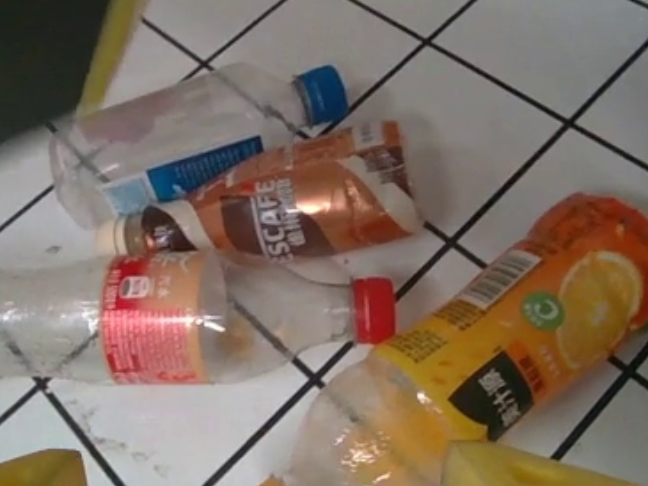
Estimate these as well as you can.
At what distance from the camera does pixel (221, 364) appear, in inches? Somewhere near 12.4 in.
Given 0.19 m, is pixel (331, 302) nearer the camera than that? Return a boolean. False
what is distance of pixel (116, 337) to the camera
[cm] Maybe 29.8 cm.
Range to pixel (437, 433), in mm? 271 mm, roughly.
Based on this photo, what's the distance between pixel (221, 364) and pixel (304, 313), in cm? That's roughly 4.8 cm.
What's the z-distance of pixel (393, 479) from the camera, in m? That's 0.274 m.
